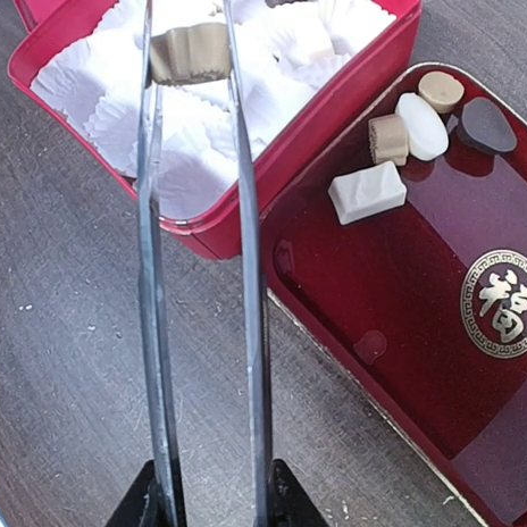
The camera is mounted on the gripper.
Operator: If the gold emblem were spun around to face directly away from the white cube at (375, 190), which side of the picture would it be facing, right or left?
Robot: right
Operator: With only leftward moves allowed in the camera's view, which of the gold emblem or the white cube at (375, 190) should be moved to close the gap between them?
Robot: the gold emblem
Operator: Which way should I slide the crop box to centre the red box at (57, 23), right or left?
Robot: left
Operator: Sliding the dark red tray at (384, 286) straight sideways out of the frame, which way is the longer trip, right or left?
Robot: left
